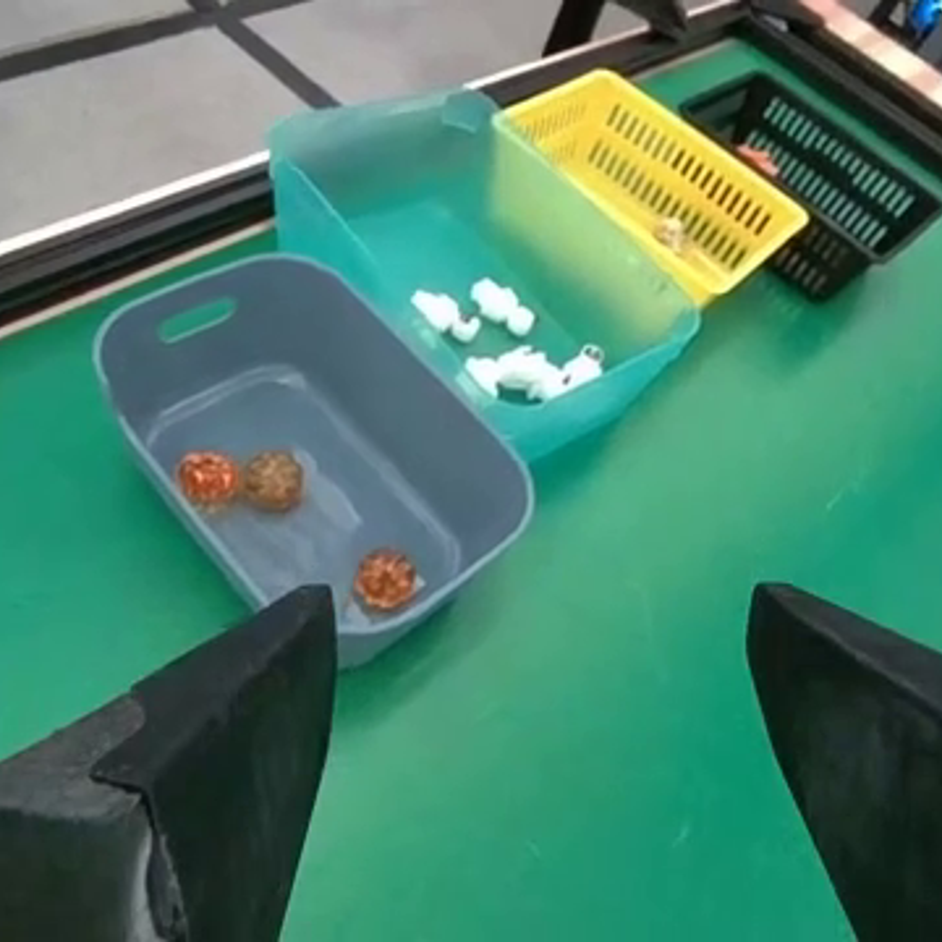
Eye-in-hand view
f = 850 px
<question>What do the fingertips have to move, sideways, up/down and forward/back, to reach the teal plastic bin at (425,200)? In centimeters, please.</question>
<answer>Left: 3.4 cm, up: 4.1 cm and forward: 40.3 cm.</answer>
<question>Checking: how far is the grey-blue plastic bin at (252,362) from my camera right now? In centimeters, please.</question>
<answer>36.7 cm.</answer>
<question>The grey-blue plastic bin at (252,362) sits on which side of the fingers, left or right?</question>
<answer>Left.</answer>
